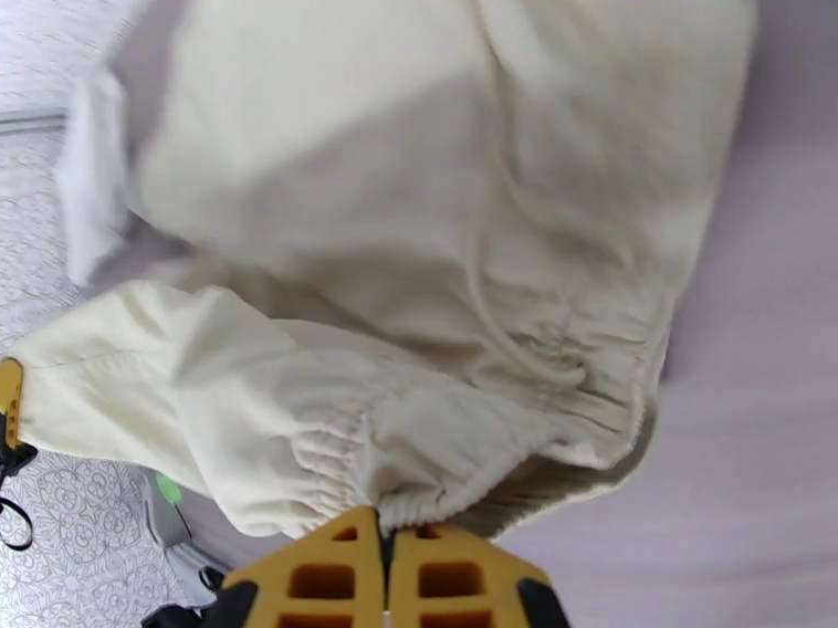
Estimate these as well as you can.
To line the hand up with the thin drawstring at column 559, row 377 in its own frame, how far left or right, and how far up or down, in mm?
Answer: right: 66 mm and down: 28 mm
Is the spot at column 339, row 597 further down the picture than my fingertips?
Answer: yes
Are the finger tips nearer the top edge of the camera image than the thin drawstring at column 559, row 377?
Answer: no
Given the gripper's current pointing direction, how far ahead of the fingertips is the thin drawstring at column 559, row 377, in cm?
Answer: 8.9 cm
